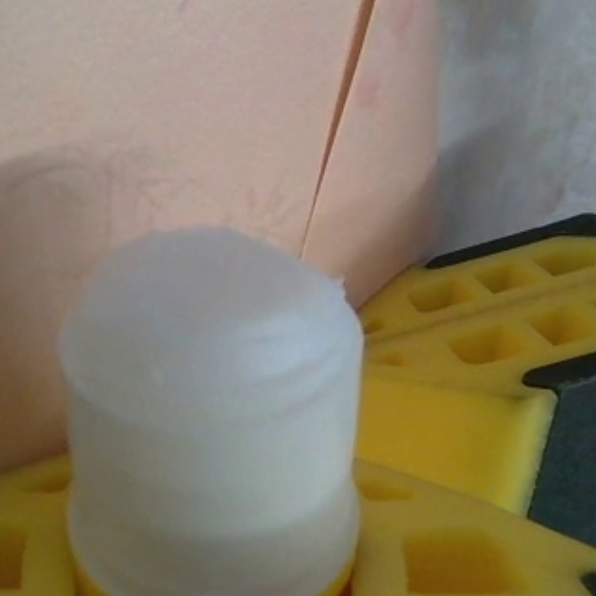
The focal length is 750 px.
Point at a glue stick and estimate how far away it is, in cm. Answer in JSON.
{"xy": [207, 403], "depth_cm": 4.8}
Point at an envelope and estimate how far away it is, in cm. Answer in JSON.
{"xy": [88, 116], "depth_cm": 8.2}
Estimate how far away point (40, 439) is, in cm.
8.7
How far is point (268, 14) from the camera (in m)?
0.10
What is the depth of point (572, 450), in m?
0.10
